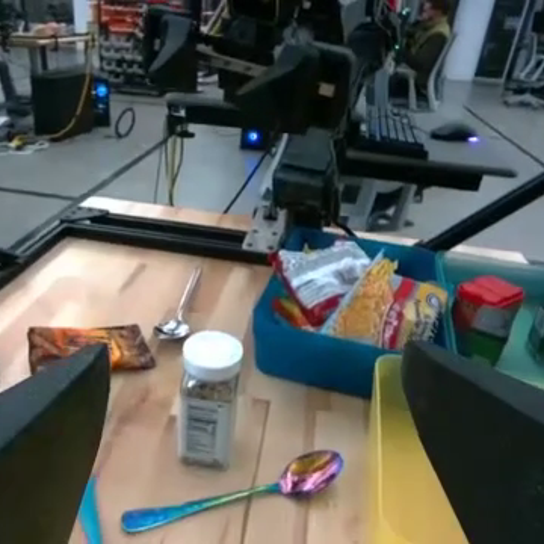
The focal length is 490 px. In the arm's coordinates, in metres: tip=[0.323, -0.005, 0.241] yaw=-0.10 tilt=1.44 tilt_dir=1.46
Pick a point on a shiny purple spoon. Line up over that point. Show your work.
Shiny purple spoon: at (315, 469)
Spot straight below the gripper: below the image
Offset right in the image ≈ 0.080 m
Offset up in the image ≈ 0.181 m
Image right, in the arm's axes = (cos(yaw), sin(yaw)) = (cos(-0.10), sin(-0.10)) = (0.995, -0.100)
Image up, in the arm's axes = (-sin(yaw), cos(yaw)) = (0.100, 0.995)
Move = offset right · image right + offset up · image up = 0.080 · (0.995, -0.100) + 0.181 · (0.100, 0.995) = (0.098, 0.172) m
Goal = tip + move = (0.323, -0.005) + (0.098, 0.172) = (0.421, 0.167) m
Length of the move = √(0.098² + 0.172²) = 0.198 m
Already lined up (within 0.02 m)? 0.198 ≥ 0.02, so no
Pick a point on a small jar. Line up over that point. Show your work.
Small jar: at (213, 348)
Spot straight below the gripper: below the image
Offset right in the image ≈ -0.003 m
Offset up in the image ≈ 0.209 m
Image right, in the arm's axes = (cos(yaw), sin(yaw)) = (cos(-0.10), sin(-0.10)) = (0.995, -0.100)
Image up, in the arm's axes = (-sin(yaw), cos(yaw)) = (0.100, 0.995)
Move = offset right · image right + offset up · image up = -0.003 · (0.995, -0.100) + 0.209 · (0.100, 0.995) = (0.018, 0.208) m
Goal = tip + move = (0.323, -0.005) + (0.018, 0.208) = (0.341, 0.203) m
Length of the move = √(0.018² + 0.208²) = 0.209 m
Already lined up (within 0.02 m)? 0.209 ≥ 0.02, so no
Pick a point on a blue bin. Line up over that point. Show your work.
Blue bin: at (307, 357)
Spot straight below the gripper: below the image
Offset right in the image ≈ 0.091 m
Offset up in the image ≈ 0.297 m
Image right, in the arm's axes = (cos(yaw), sin(yaw)) = (cos(-0.10), sin(-0.10)) = (0.995, -0.100)
Image up, in the arm's axes = (-sin(yaw), cos(yaw)) = (0.100, 0.995)
Move = offset right · image right + offset up · image up = 0.091 · (0.995, -0.100) + 0.297 · (0.100, 0.995) = (0.120, 0.286) m
Goal = tip + move = (0.323, -0.005) + (0.120, 0.286) = (0.443, 0.281) m
Length of the move = √(0.120² + 0.286²) = 0.310 m
Already lined up (within 0.02 m)? 0.310 ≥ 0.02, so no
